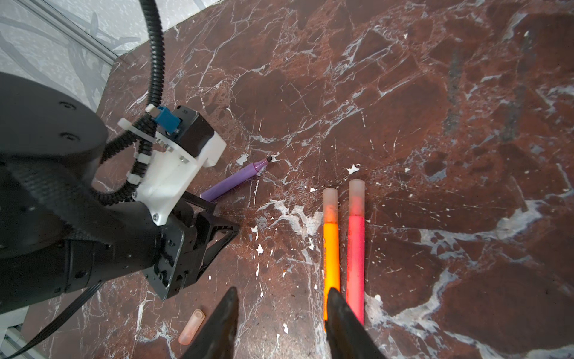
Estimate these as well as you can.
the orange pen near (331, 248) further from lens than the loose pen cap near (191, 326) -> Nope.
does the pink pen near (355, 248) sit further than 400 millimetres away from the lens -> Nope.
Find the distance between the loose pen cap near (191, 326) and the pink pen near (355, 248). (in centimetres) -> It's about 21.9 centimetres.
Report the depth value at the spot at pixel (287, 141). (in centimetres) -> Looks like 27.4 centimetres.
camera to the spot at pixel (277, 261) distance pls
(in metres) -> Roughly 0.236 metres.
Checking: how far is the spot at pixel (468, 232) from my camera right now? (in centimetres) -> I'd estimate 17.1 centimetres.
